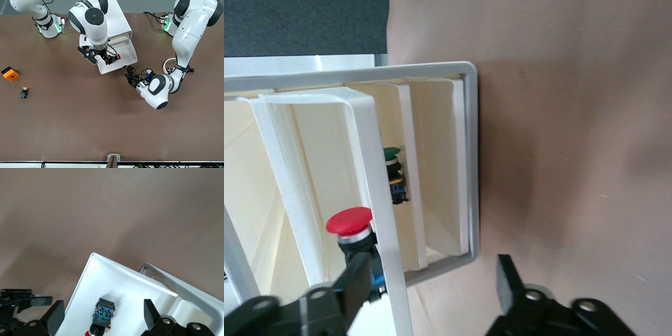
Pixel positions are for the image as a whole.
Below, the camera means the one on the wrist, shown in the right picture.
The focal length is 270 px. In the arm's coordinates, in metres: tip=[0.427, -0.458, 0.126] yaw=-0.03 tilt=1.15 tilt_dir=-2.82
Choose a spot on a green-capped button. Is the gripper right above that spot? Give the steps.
Green-capped button: pixel (392, 156)
Spot straight below the gripper: (584, 218)
Gap right in the image ≈ -0.235 m
Gap up in the image ≈ -0.006 m (measured parallel to the ground, though from here the point appears above the landing spot)
Image right, in the arm's axes = (cos(yaw), sin(yaw)) = (cos(-0.03), sin(-0.03)) = (1.000, -0.030)
Image up, in the arm's axes = (-sin(yaw), cos(yaw)) = (0.030, 1.000)
Move = gap right × image right + gap up × image up = -0.235 × (1.000, -0.030) + (-0.006) × (0.030, 1.000) = (-0.235, 0.001) m
New position = tip + move = (0.427, -0.458) + (-0.235, 0.001) = (0.192, -0.457) m
Distance to move = √((-0.235)² + 0.001²) = 0.235 m
Lined up (within 0.02 m)? 0.235 ≥ 0.02, so no
